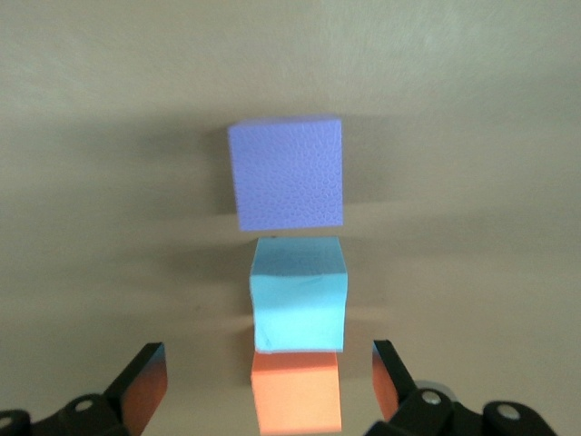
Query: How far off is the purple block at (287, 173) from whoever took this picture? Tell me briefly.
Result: 187 mm or so.
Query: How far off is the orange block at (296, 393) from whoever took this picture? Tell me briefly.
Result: 250 mm or so.
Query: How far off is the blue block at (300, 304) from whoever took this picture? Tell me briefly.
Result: 219 mm or so.
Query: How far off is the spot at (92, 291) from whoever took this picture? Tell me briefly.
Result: 288 mm or so.
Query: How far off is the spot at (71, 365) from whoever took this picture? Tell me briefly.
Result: 317 mm or so.
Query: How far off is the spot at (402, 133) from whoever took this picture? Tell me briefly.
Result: 239 mm or so.
